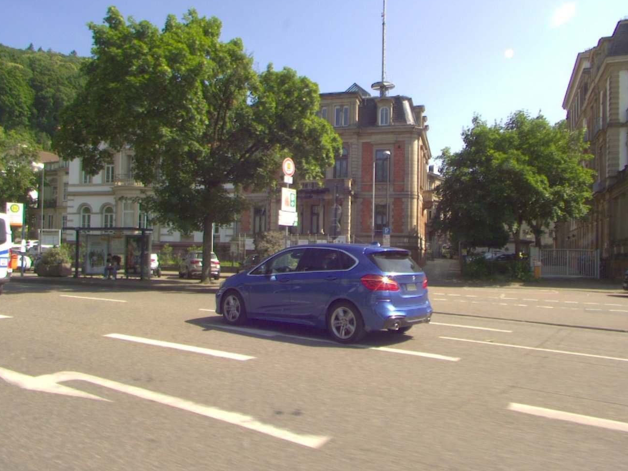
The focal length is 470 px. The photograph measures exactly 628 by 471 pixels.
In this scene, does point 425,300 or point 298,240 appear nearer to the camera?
point 425,300

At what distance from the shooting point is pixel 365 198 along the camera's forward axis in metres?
37.1

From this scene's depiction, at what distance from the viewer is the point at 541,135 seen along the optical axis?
1169 inches

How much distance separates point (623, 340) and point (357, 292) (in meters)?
5.32

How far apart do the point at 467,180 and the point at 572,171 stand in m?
7.10

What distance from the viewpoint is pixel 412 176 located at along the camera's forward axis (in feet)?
119

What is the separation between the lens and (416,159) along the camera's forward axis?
36433 millimetres

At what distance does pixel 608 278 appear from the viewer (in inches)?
1201

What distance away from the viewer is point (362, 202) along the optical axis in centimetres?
3722

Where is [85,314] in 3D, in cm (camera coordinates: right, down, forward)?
(-478, 160, 1007)

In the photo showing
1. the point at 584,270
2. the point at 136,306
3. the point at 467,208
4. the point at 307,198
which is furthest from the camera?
the point at 307,198

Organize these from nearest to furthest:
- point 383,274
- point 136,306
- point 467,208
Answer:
point 383,274 → point 136,306 → point 467,208

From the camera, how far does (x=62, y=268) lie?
77.5 feet

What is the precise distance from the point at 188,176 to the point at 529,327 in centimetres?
1370

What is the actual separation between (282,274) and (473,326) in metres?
4.17

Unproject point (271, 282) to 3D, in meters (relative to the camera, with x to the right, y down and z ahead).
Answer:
(-0.74, 0.80, 8.40)

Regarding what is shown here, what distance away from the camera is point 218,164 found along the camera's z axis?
17.8 meters

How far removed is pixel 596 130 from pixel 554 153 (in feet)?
44.0

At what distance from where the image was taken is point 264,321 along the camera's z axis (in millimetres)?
9462

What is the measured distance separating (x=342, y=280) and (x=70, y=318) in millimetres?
5716

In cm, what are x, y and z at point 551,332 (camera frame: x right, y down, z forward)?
(468, 184, 917)

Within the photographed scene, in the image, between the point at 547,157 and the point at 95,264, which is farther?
the point at 547,157

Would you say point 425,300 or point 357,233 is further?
point 357,233
